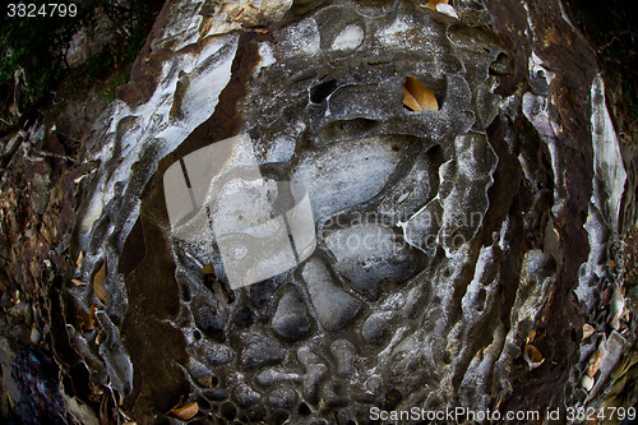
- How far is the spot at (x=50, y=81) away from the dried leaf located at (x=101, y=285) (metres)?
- Approximately 0.50 meters.
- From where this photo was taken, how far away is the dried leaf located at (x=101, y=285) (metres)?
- Close to 1.64 meters.
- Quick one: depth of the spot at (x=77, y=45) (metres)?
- It's roughly 1.84 meters from the lens.
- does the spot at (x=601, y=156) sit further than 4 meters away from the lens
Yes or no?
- no
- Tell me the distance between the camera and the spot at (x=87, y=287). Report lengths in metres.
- 1.64 meters, roughly.
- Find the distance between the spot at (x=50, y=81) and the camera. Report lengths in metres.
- Its depth is about 1.84 meters.
